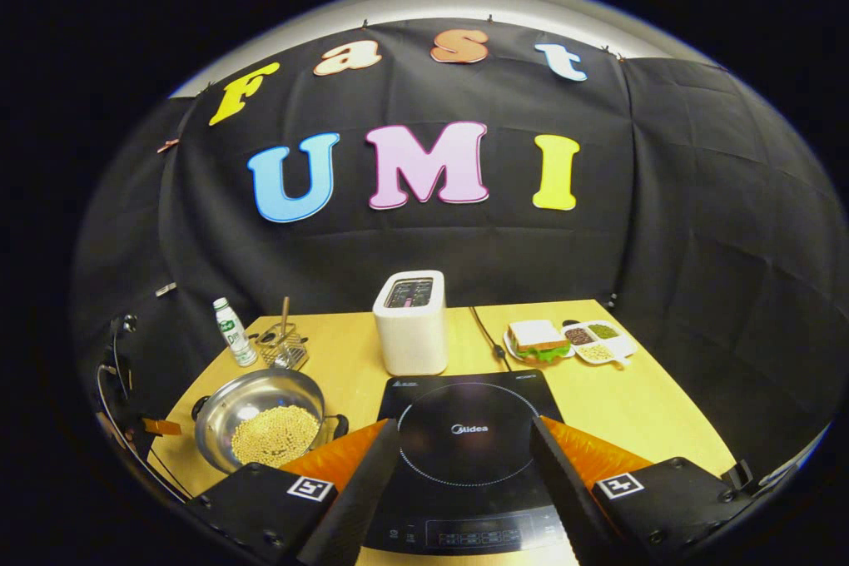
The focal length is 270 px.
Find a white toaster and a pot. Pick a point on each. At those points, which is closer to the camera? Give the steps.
White toaster: at (409, 305), depth ~ 49.0 cm
Pot: at (268, 388), depth ~ 40.5 cm
Compare the depths: 40.5 < 49.0
Closer: pot
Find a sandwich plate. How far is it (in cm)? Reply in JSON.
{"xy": [508, 344], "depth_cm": 61.9}
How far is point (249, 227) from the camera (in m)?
0.705
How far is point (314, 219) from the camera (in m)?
0.759
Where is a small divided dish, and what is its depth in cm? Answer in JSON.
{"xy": [601, 342], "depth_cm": 56.9}
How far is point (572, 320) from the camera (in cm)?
72.5
